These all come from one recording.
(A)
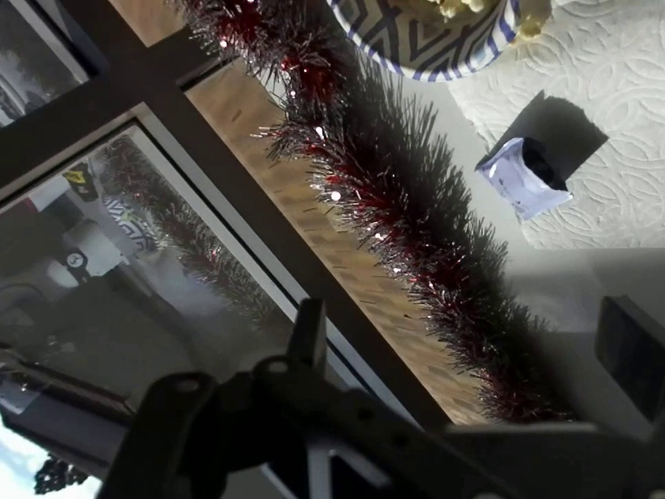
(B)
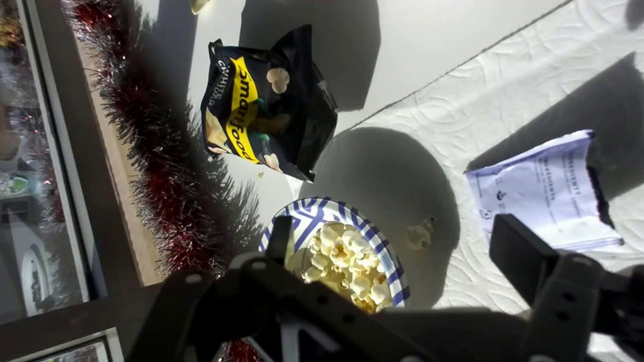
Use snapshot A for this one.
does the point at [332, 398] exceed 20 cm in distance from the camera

no

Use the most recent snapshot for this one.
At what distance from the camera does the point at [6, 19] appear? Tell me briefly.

Roughly 74.9 cm from the viewpoint.

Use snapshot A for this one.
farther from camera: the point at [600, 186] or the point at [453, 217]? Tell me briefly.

The point at [453, 217] is further away.

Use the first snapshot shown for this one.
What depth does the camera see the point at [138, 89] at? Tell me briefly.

59.3 cm or so.

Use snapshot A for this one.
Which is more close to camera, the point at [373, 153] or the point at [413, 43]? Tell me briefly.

I'd say the point at [413, 43].

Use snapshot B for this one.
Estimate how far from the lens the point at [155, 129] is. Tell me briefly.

About 49.7 cm.

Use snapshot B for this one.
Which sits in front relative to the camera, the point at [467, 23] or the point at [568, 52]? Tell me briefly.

The point at [568, 52].

